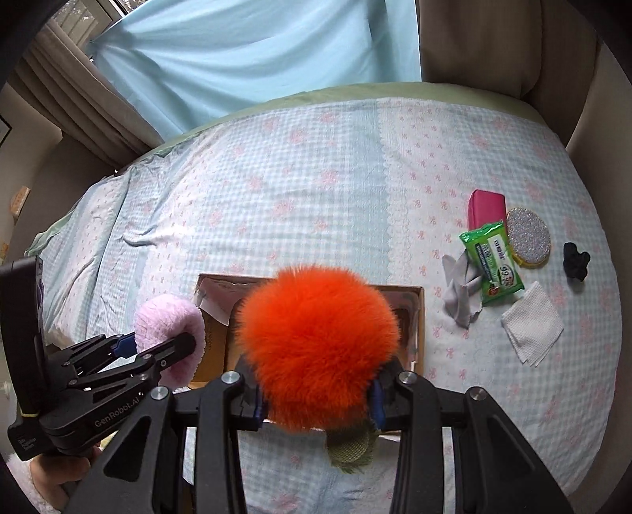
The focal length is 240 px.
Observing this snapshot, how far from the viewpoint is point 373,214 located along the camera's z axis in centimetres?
41.1

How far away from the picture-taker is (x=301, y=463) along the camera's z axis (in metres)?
0.301

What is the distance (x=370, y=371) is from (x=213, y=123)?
0.896 m

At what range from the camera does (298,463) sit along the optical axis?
0.989 feet

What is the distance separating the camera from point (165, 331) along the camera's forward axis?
0.514ft

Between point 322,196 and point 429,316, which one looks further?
point 322,196

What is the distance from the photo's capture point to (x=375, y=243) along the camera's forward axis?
1.295 feet

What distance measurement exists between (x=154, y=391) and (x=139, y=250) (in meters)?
0.717

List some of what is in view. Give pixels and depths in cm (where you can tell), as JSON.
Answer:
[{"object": "magenta hard case", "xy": [484, 208], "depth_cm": 31.7}, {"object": "grey cloth", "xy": [460, 293], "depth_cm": 28.8}, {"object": "shaggy orange fur pom-pom", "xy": [318, 344], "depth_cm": 8.3}, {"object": "round glittery disc", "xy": [527, 237]}, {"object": "small black scrunchie", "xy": [576, 261]}, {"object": "white folded napkin", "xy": [531, 322]}]

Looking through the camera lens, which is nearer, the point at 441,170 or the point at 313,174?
the point at 441,170

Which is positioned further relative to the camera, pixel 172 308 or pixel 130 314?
pixel 130 314

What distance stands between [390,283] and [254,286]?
0.206m

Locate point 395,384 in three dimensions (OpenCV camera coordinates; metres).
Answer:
(0.028, 0.040, 0.076)

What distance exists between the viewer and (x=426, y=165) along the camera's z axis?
40.6 cm

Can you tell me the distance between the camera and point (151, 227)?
0.597 m

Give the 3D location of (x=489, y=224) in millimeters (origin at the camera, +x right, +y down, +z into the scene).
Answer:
(261, -70, 293)

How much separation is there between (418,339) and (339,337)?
0.195 metres

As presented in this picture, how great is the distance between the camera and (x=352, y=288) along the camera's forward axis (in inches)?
3.93
